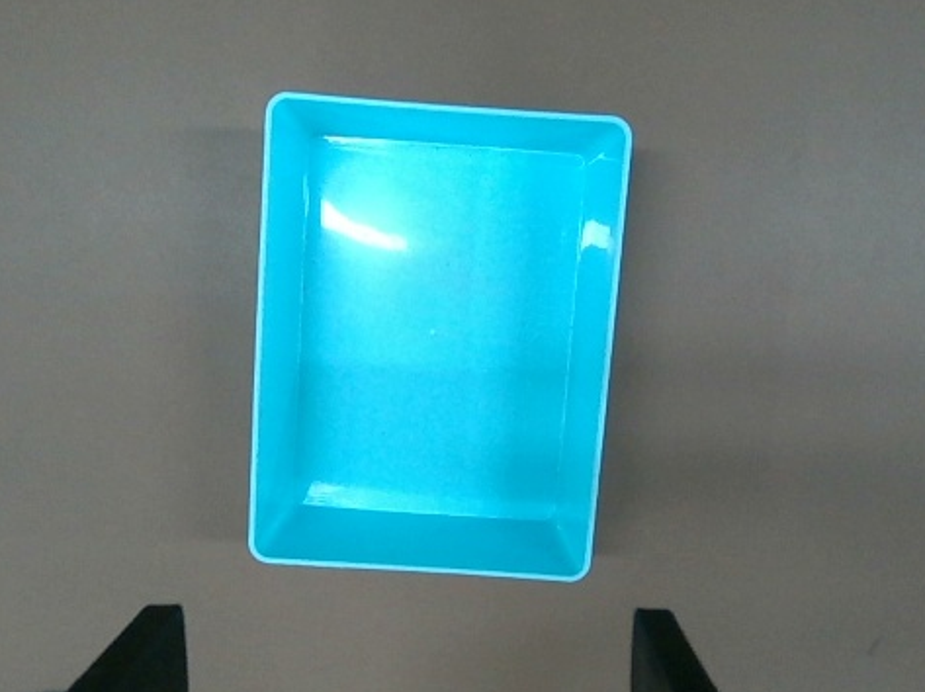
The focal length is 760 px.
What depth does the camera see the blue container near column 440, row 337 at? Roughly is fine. 61 centimeters
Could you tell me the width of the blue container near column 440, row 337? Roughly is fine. 25 centimeters
